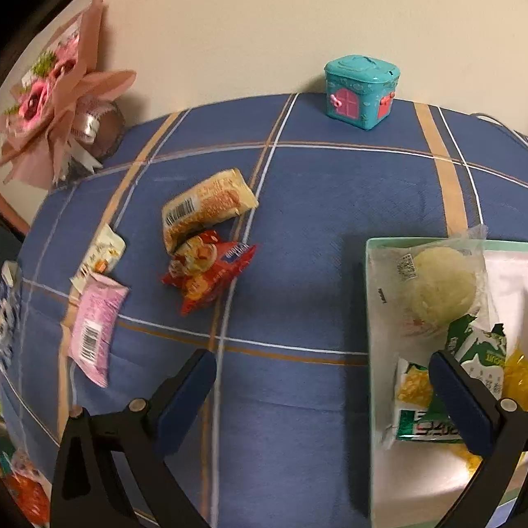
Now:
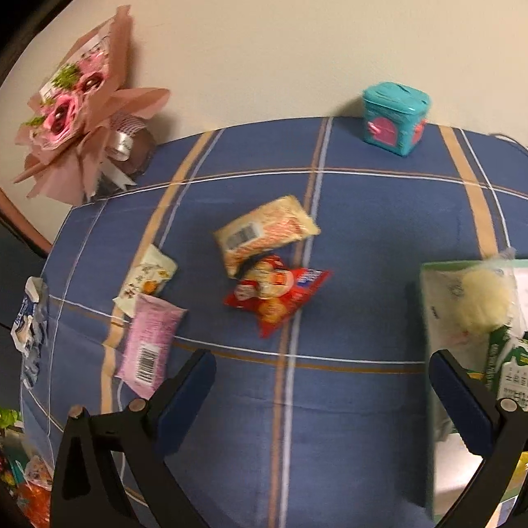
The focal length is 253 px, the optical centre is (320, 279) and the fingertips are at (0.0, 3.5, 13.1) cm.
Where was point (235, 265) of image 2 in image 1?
[172, 241]
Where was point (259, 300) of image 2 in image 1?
[186, 276]
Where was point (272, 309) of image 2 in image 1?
[196, 285]
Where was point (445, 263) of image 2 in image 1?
[398, 239]
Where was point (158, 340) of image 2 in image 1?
[100, 318]
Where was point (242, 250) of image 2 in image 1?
[178, 225]
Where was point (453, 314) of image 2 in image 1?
[403, 298]
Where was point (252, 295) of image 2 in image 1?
[181, 272]
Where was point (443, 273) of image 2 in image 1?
[394, 249]
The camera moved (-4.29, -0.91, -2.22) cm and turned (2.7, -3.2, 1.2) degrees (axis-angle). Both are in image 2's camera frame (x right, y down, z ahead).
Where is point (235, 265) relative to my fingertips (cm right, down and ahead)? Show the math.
In image 1: (172, 241)
Lens distortion: too large to triangulate
Depth by eye ≈ 23.4 cm
Right of the camera ≈ -8.2 cm
Down from the camera ≈ -1.3 cm
From the fingertips = (right, down, depth) − fingertips = (-8.2, -1.3, 23.4) − (0.0, 3.5, 13.1) = (-8.2, -4.8, 10.3) cm
Is that point where the fingertips would close? no
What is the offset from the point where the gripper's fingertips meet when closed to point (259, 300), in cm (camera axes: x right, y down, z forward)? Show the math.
In image 1: (186, 276)
Lens distortion: too large to triangulate
Depth by eye ≈ 19.8 cm
Right of the camera = (x − centre x) × depth / focal length = (259 − 320) × 19.8 / 253 = -4.8 cm
Down from the camera = (y − centre y) × depth / focal length = (300 − 279) × 19.8 / 253 = 1.6 cm
From the fingertips = (right, down, depth) − fingertips = (-4.8, 1.6, 19.8) − (0.0, 3.5, 13.1) = (-4.8, -1.9, 6.7) cm
Is that point where the fingertips would close? no
